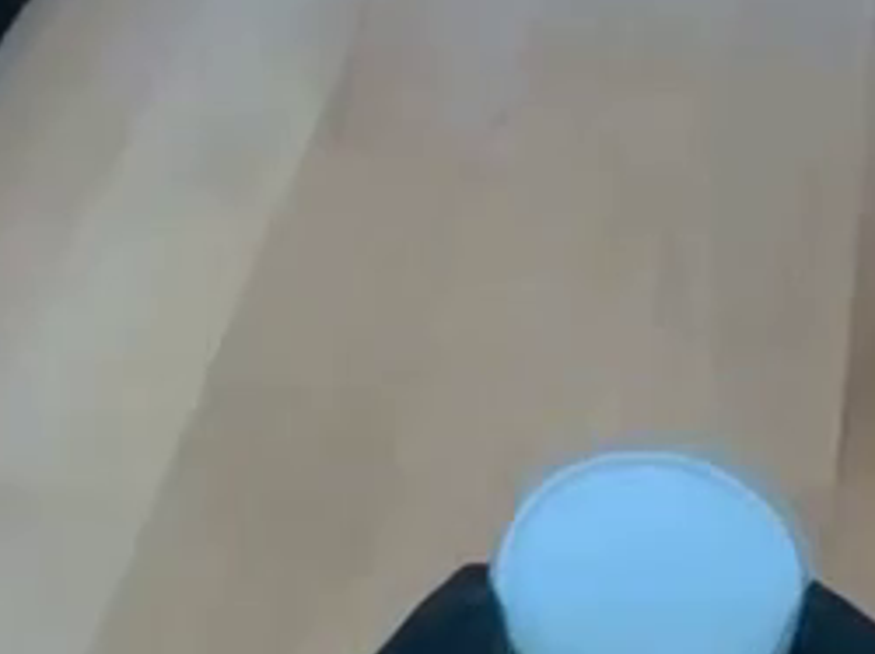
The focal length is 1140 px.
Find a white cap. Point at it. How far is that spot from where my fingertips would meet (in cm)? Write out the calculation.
Where the fingertips would meet: at (657, 631), depth: about 11.0 cm
White cap: at (649, 575), depth: about 9.4 cm
Ahead = object depth - fingertip depth = 9.4 - 11.0 = -1.6 cm
Right of the fingertips: about -0.2 cm
Down from the fingertips: about -0.7 cm
Total distance = sqrt(ahead^2 + right^2 + down^2) = sqrt((-1.6)^2 + (-0.2)^2 + (-0.7)^2) = 1.8 cm
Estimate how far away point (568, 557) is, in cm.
9.5
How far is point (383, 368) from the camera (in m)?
0.257
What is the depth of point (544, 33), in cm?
31.4
